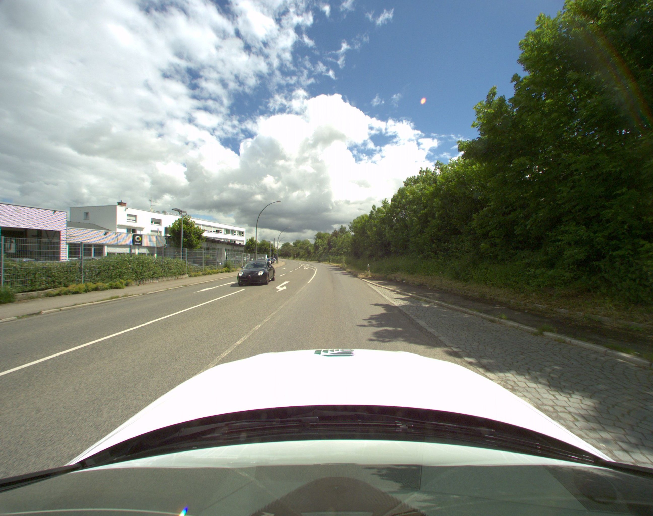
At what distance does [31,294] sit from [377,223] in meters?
22.2

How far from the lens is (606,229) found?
6.20 metres

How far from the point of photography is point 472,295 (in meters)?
9.24

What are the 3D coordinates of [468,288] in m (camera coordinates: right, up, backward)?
(5.66, -1.28, -10.09)

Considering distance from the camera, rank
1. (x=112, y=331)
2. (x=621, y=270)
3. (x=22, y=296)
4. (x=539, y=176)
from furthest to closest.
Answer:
(x=22, y=296)
(x=539, y=176)
(x=621, y=270)
(x=112, y=331)

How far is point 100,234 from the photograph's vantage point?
30882mm

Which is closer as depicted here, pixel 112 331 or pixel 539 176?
pixel 112 331

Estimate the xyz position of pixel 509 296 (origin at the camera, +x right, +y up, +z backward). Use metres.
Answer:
(5.99, -1.31, -8.18)

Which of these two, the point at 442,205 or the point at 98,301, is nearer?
the point at 98,301

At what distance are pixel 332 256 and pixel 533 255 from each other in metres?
61.5

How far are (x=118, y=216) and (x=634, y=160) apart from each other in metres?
59.7

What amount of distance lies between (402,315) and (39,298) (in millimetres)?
12718

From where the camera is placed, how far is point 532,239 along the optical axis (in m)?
9.25

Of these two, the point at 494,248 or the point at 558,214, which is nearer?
the point at 558,214

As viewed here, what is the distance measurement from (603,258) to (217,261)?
24.7 m

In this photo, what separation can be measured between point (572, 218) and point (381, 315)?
21.4 ft

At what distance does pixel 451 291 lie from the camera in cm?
1057

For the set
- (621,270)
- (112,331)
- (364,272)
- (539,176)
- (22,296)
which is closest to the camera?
(112,331)

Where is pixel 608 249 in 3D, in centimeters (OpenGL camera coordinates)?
(683, 17, -603)

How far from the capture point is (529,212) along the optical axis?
344 inches

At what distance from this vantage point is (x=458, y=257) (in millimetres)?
13397

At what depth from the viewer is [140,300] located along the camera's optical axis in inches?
366

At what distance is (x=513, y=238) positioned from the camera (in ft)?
32.5
